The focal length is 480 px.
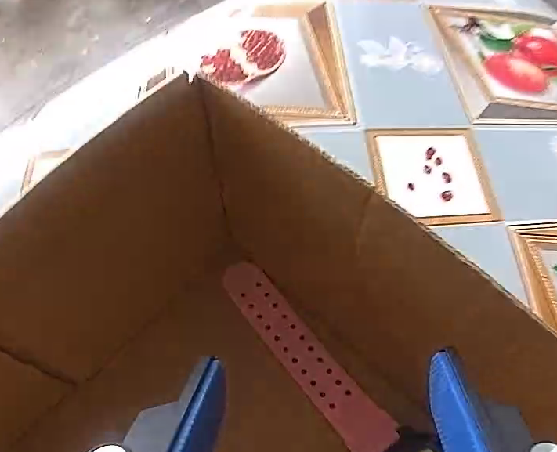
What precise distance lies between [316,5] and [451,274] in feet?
1.05

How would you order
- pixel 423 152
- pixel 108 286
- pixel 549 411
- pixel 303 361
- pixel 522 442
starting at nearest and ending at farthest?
1. pixel 522 442
2. pixel 549 411
3. pixel 108 286
4. pixel 303 361
5. pixel 423 152

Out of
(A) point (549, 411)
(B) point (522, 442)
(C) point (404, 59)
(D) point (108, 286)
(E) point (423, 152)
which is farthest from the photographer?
(C) point (404, 59)

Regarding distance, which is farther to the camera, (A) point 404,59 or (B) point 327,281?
(A) point 404,59

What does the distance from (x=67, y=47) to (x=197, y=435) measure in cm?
125.1

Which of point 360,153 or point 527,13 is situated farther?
point 527,13

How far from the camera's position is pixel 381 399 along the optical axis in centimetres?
22.7

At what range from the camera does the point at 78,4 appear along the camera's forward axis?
3.930ft

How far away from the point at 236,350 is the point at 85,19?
1.21m

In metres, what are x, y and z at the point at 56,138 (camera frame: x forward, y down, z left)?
(0.331, -0.066, 0.167)

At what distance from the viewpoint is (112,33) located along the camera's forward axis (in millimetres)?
1113

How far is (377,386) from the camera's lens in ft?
0.76

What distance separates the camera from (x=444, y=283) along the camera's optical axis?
0.16m

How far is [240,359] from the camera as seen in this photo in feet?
0.81

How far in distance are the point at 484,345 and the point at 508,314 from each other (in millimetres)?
23

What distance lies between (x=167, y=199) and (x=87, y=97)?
0.20 metres

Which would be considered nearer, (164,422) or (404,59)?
(164,422)

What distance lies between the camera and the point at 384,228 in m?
0.17

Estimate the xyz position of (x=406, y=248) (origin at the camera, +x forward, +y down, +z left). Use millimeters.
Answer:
(164, 8, -44)

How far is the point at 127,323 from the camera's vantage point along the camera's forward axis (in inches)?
9.52

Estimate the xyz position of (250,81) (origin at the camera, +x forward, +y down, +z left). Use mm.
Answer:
(347, -107, 22)

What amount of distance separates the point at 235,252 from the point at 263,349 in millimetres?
57

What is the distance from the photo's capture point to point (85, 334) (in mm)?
220
